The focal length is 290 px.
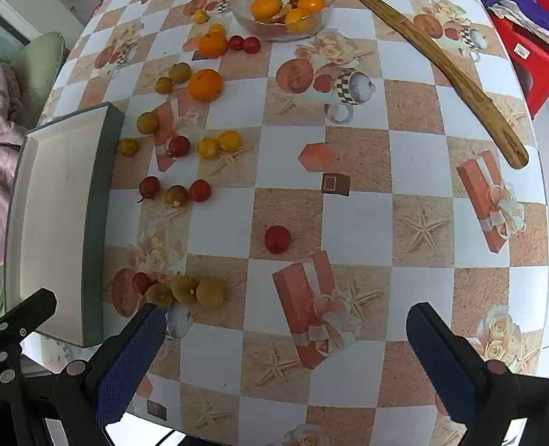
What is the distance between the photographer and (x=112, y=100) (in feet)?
1.109

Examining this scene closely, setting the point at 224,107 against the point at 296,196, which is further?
the point at 224,107

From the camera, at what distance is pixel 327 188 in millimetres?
258

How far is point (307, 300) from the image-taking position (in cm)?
24.3

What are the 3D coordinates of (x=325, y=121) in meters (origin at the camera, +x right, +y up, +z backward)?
(0.051, 0.102, -0.271)

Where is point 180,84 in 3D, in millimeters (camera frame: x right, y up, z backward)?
(-119, 173, -317)

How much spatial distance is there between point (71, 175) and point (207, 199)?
0.222 m

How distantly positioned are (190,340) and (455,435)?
0.943 feet

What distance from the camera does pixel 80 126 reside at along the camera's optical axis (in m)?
0.331

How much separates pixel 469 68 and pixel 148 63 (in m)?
0.428

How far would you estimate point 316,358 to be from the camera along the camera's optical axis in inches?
9.08

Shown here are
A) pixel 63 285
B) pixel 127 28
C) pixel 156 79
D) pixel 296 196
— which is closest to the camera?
pixel 296 196

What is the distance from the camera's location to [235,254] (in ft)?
0.861

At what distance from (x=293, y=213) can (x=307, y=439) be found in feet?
0.718

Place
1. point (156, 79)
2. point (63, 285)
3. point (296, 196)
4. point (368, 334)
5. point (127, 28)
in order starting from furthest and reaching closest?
point (127, 28) > point (156, 79) > point (63, 285) > point (296, 196) > point (368, 334)

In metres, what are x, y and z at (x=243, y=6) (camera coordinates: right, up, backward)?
(-0.042, 0.278, -0.291)

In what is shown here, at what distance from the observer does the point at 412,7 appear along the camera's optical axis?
0.283 metres

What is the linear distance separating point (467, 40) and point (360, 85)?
0.185 meters

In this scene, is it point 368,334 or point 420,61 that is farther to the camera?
point 420,61

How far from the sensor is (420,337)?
0.286ft

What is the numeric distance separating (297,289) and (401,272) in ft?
0.306

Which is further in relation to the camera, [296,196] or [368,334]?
[296,196]

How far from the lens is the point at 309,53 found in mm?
293
